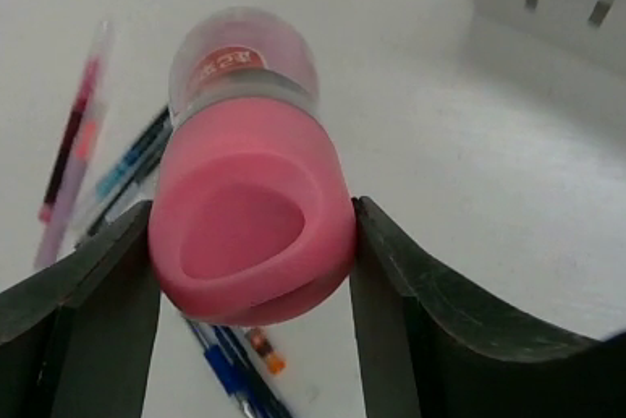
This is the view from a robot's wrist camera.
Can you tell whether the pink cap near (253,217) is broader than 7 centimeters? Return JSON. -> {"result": false}
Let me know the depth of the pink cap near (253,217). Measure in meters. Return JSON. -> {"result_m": 0.123}
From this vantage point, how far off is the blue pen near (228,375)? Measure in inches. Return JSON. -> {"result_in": 14.2}
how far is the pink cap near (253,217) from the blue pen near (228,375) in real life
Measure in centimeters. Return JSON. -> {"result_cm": 26.7}
